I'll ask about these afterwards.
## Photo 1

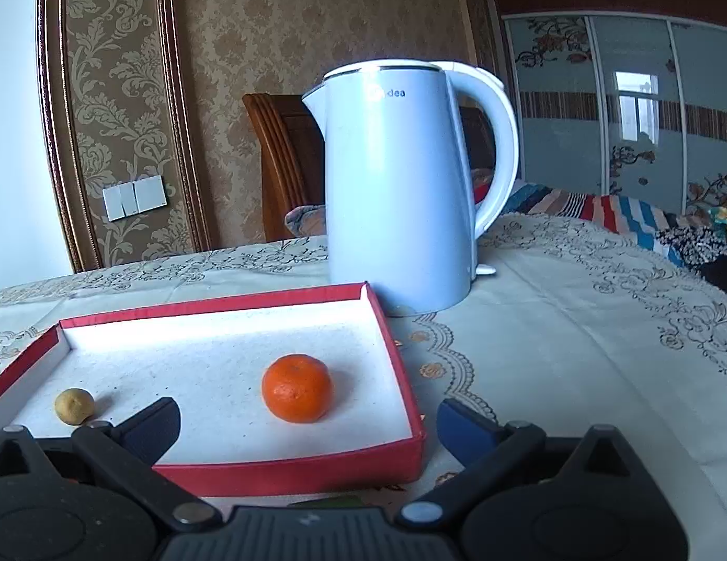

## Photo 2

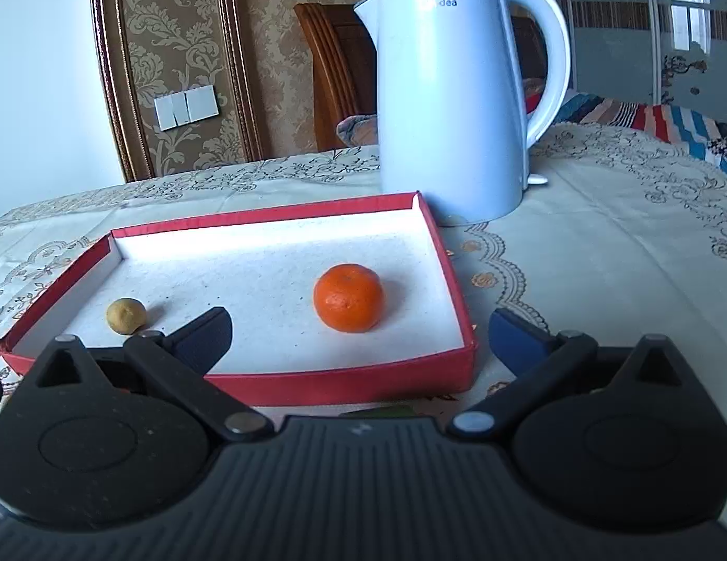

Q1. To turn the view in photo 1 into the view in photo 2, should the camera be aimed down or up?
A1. down

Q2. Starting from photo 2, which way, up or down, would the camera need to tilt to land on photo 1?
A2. up

